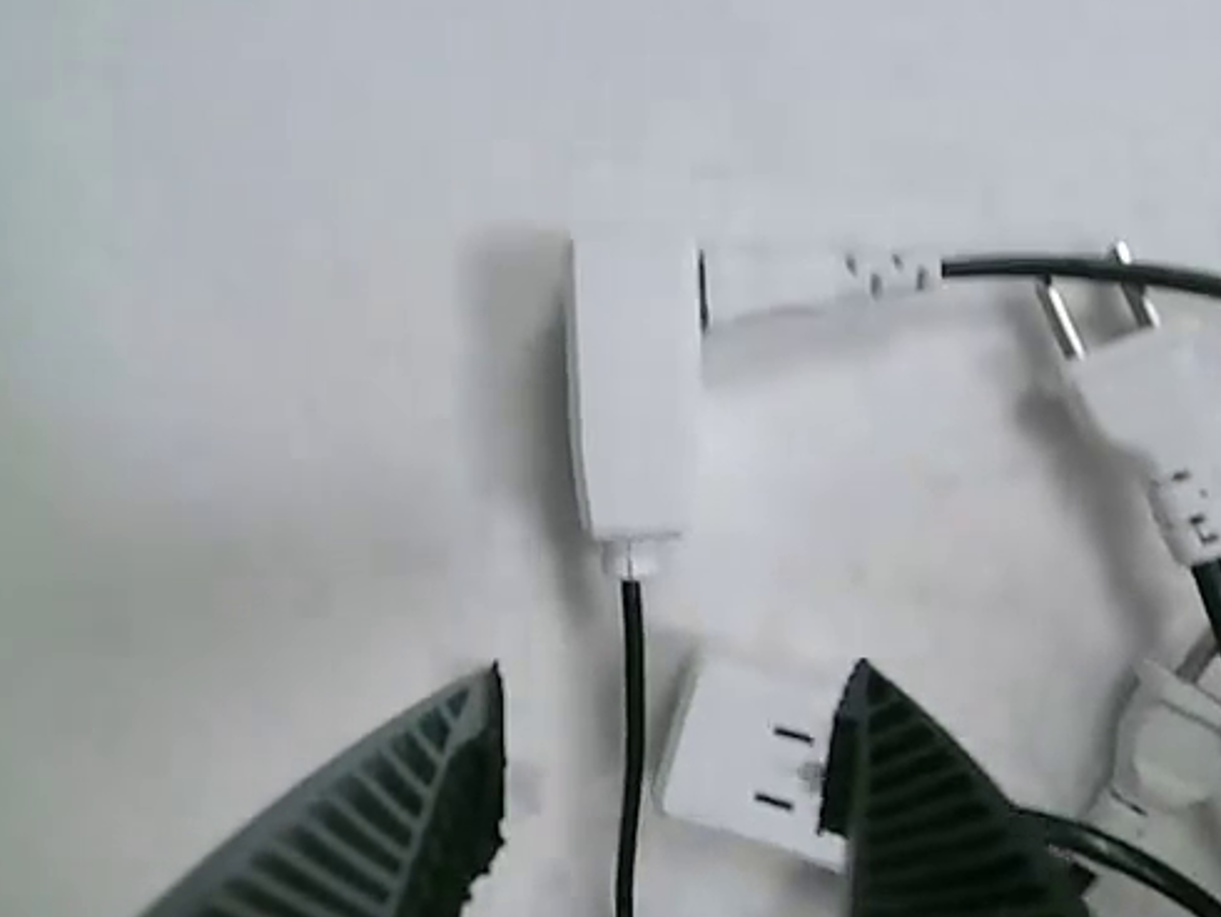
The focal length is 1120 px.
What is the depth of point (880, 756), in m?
0.107
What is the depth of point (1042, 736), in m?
0.199
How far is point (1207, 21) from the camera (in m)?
0.183
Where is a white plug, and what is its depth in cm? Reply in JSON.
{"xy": [808, 280], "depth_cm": 18.6}
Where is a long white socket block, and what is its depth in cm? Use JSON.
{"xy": [629, 387], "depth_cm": 17.3}
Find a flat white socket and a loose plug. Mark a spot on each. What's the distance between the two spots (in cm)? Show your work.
Flat white socket: pixel (751, 778), depth ≈ 18.7 cm
Loose plug: pixel (1127, 397), depth ≈ 17.9 cm
Offset in the image plane ≈ 8.5 cm
Depth offset = 18.7 − 17.9 = 0.8 cm
Total distance = √(offset in the image plane² + depth offset²) = √(8.5² + 0.8²) = 8.5 cm
